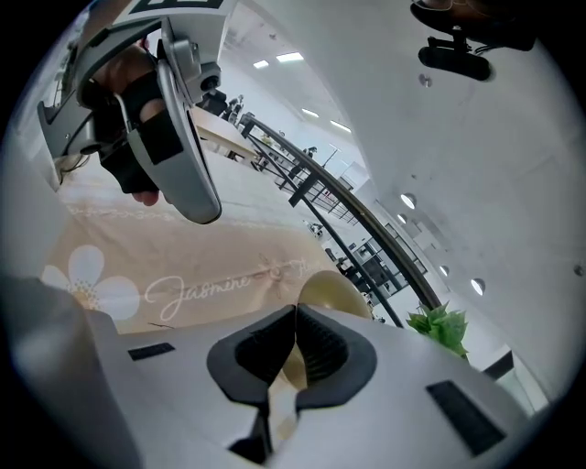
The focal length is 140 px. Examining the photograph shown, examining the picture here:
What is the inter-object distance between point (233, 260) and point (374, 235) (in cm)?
66.0

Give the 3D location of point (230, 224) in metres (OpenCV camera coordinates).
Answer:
(-0.165, -0.030, 0.320)

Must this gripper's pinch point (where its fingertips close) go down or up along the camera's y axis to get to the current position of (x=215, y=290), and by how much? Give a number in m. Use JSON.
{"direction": "down", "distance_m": 0.033}

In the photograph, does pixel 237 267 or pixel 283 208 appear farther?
pixel 283 208

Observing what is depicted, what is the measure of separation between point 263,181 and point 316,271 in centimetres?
52.6

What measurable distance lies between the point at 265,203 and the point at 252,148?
1.000 meters

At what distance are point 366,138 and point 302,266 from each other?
3.656 m

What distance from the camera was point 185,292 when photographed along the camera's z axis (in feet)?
0.527

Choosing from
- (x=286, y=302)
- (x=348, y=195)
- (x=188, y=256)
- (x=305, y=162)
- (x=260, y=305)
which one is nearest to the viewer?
(x=188, y=256)

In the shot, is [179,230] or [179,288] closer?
[179,288]

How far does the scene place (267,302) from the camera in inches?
9.72

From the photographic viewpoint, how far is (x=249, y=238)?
13.24 inches

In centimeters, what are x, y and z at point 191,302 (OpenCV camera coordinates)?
(-15.0, 9.3, 15.8)

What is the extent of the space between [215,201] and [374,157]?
441.2 centimetres

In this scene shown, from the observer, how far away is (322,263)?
511mm

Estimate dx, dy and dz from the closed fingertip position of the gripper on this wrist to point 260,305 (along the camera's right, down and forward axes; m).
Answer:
(-0.060, 0.071, 0.126)

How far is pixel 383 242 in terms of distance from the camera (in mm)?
626

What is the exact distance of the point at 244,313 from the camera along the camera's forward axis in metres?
0.202

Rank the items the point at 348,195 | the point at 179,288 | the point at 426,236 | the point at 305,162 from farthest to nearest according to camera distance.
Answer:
the point at 426,236, the point at 305,162, the point at 348,195, the point at 179,288

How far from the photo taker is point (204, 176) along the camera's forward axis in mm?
71

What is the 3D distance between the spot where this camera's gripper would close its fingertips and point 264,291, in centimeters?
17.4

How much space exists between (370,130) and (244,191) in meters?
3.412

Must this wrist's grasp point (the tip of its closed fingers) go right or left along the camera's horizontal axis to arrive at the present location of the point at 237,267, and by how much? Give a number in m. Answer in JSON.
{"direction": "left", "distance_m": 0.110}

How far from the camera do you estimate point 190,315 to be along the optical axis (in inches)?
5.75

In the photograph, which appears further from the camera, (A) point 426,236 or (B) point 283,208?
(A) point 426,236

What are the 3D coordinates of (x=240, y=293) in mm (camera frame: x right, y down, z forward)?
(-100, 99, 223)

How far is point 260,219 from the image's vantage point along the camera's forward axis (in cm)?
42.7
